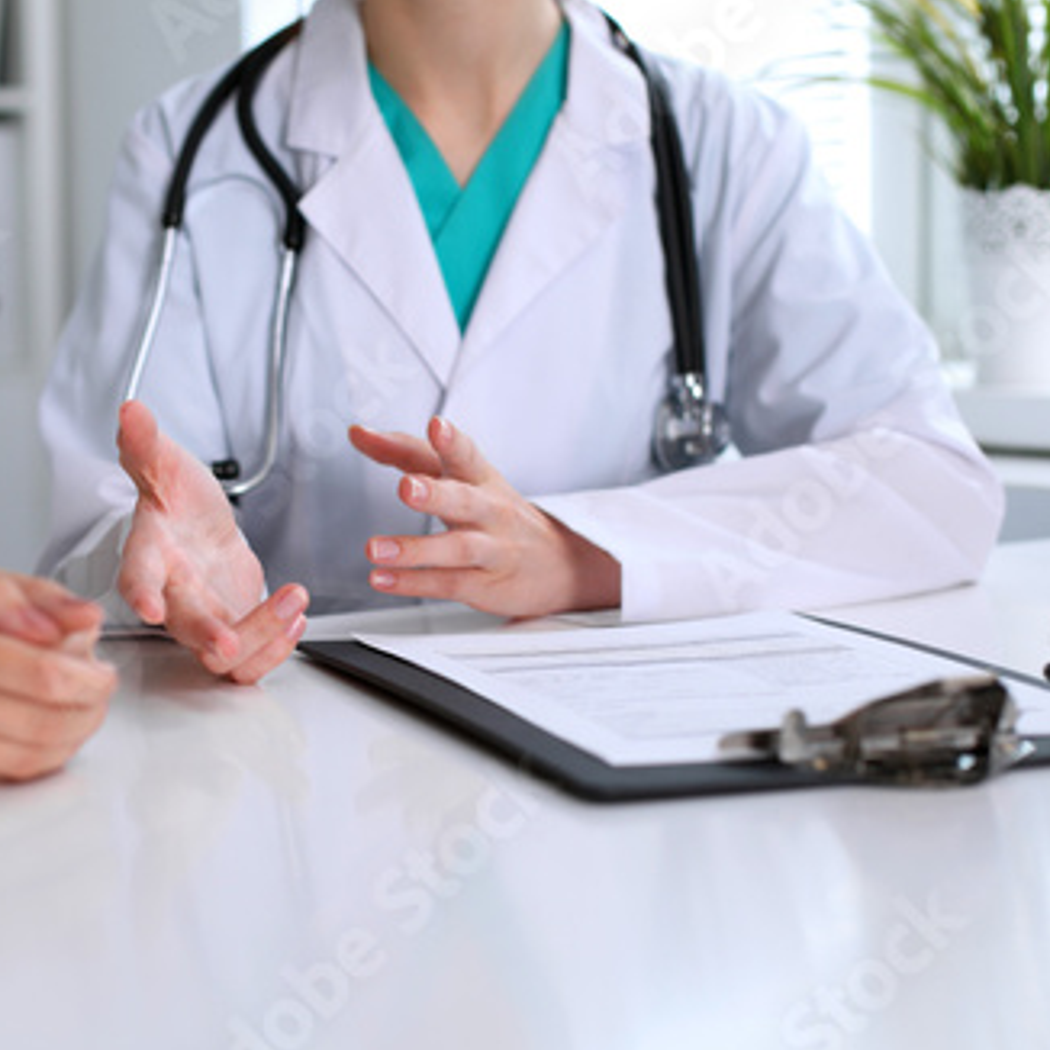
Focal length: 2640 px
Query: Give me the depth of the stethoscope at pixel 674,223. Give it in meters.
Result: 1.728 meters
